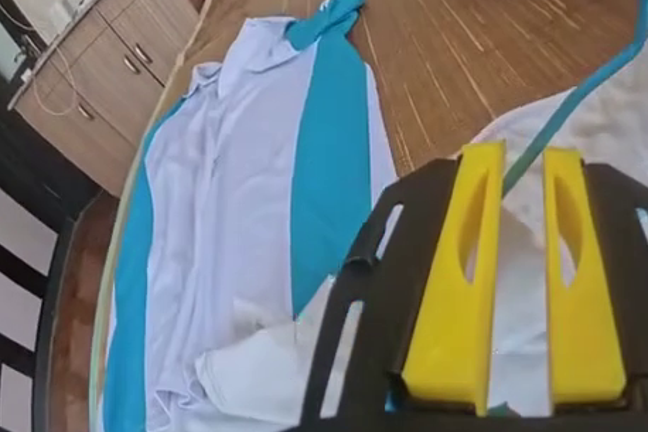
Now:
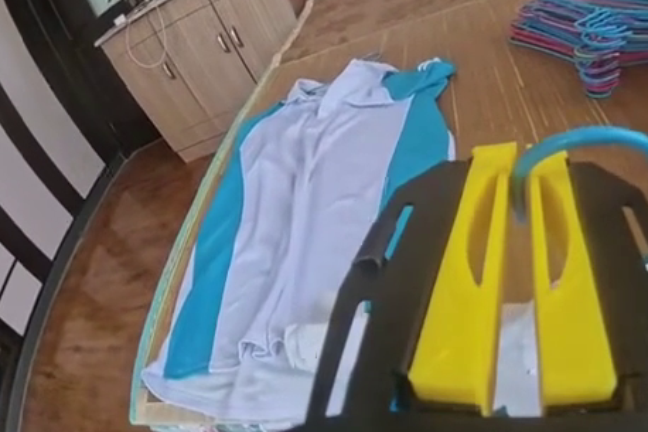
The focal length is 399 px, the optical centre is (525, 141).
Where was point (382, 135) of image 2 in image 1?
[289, 93]
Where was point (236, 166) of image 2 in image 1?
[144, 180]
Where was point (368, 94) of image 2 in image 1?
[269, 54]
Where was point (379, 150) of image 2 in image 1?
[288, 109]
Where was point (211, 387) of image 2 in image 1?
out of view
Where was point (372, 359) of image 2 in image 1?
on the gripper
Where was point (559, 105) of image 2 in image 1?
out of view
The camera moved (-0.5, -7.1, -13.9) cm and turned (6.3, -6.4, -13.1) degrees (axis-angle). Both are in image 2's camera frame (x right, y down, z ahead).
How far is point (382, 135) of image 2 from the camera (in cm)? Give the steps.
In image 1: (289, 93)
Lens distortion: too large to triangulate
Depth ≈ 70.5 cm
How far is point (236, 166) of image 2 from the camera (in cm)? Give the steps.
In image 1: (144, 180)
Lens distortion: too large to triangulate
Depth ≈ 70.1 cm
